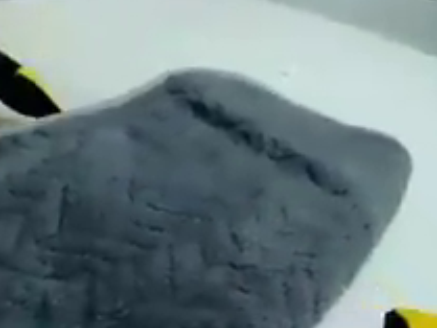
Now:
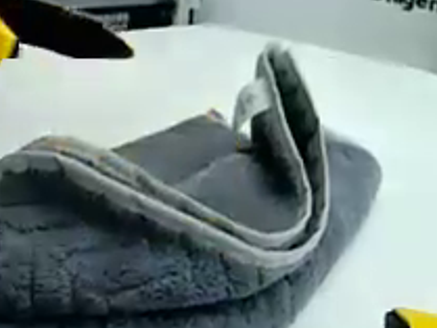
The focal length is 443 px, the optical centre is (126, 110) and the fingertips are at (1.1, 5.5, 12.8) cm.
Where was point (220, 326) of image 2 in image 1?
[228, 325]
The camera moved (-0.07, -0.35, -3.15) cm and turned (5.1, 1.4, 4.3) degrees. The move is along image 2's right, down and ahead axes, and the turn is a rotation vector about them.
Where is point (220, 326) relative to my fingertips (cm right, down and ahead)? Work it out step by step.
Same point in image 1: (228, 325)
Lens distortion: noticeable, but triangulation still works here
Without the rotation = (228, 325) rotated by (-5.1, -1.4, -4.3) degrees = (239, 366)
Parallax in y = 366 - 326 = 40 px
Pixels from centre = 366 - 110 = 256 px
Depth = (focal length · move down - pixels from centre · move ahead) / parallax = (443 · (-0.35) - 256 · (-3.15)) / 40 = (-155.05 - (-806.4)) / 40 = 651.35 / 40 = 16.3 cm
Right of the camera ≈ 3.9 cm
Down from the camera ≈ 8.9 cm
From the fingertips = (right, down, depth) - fingertips = (3.9, 8.9, 16.3) - (1.1, 5.5, 12.8) = (2.8, 3.4, 3.5) cm
Is that point where the fingertips would close? no
